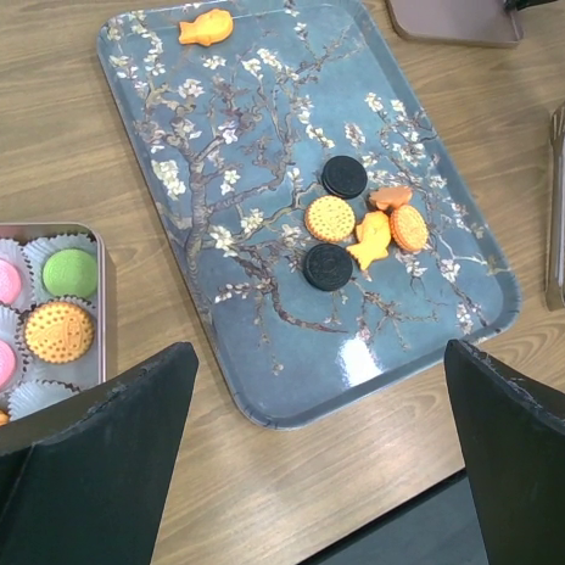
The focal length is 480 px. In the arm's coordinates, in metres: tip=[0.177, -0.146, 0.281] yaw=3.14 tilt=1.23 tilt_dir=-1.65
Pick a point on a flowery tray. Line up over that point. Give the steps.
Flowery tray: pixel (236, 146)
Where the gripper would land: (252, 420)
Error right in the image ≈ -0.027 m
Error up in the image ≈ 0.266 m
Image right, in the arm's axes = (cos(yaw), sin(yaw)) = (cos(3.14), sin(3.14)) = (-1.000, 0.002)
Image up, in the arm's axes = (-sin(yaw), cos(yaw)) = (-0.002, -1.000)
Move = error right × image right + error up × image up = -0.027 × (-1.000, 0.002) + 0.266 × (-0.002, -1.000) = (0.026, -0.266) m
Goal = tip + move = (0.177, -0.146) + (0.026, -0.266) = (0.203, -0.412) m
Length of the move = √(0.026² + (-0.266)²) = 0.267 m
Lined up before moving (within 0.02 m)? 0.267 ≥ 0.02, so no
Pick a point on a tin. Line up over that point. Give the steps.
Tin: pixel (100, 305)
Where the gripper would land: (252, 420)
Error right in the image ≈ -0.119 m
Error up in the image ≈ 0.078 m
Image right, in the arm's axes = (cos(yaw), sin(yaw)) = (cos(3.14), sin(3.14)) = (-1.000, 0.002)
Image up, in the arm's axes = (-sin(yaw), cos(yaw)) = (-0.002, -1.000)
Move = error right × image right + error up × image up = -0.119 × (-1.000, 0.002) + 0.078 × (-0.002, -1.000) = (0.119, -0.078) m
Goal = tip + move = (0.177, -0.146) + (0.119, -0.078) = (0.296, -0.224) m
Length of the move = √(0.119² + (-0.078)²) = 0.142 m
Lined up before moving (within 0.02 m)? 0.142 ≥ 0.02, so no
